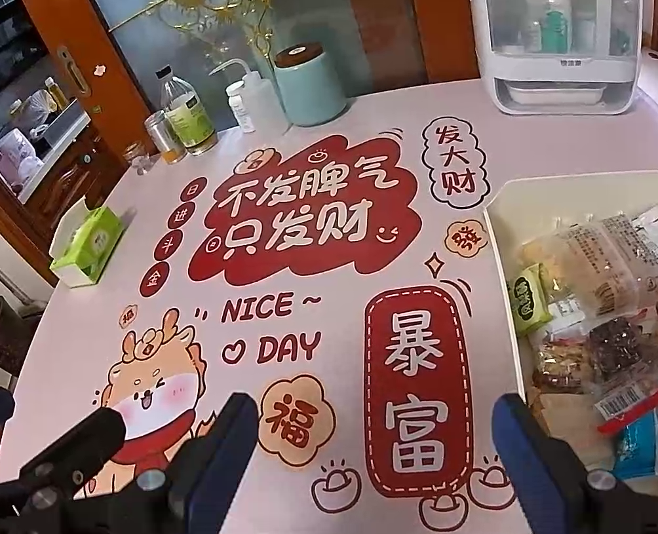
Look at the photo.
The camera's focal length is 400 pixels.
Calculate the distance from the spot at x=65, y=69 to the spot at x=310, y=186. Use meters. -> 0.729
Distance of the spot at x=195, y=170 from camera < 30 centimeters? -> Nope.
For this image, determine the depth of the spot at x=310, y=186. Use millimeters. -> 571
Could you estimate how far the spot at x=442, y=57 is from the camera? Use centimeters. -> 65.7
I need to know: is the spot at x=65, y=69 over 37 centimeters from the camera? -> Yep.
